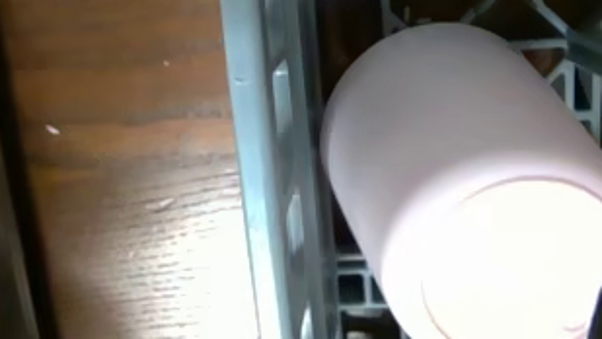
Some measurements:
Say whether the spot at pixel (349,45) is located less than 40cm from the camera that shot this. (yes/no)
yes
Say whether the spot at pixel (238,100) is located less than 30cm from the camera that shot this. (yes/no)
yes
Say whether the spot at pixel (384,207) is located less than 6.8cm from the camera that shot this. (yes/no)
no
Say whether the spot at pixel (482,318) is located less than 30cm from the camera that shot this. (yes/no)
yes
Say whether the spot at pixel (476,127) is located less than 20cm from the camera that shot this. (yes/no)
yes
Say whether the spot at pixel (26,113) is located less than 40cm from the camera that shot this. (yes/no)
yes
